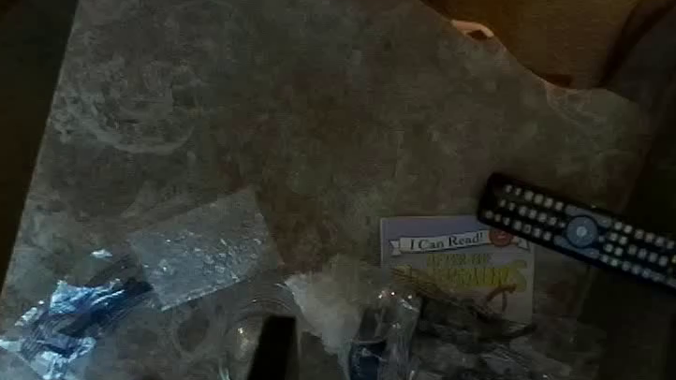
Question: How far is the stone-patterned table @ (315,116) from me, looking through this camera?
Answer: It's roughly 652 mm from the lens.

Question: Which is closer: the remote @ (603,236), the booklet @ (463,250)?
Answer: It's the remote.

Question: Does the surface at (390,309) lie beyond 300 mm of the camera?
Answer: Yes.

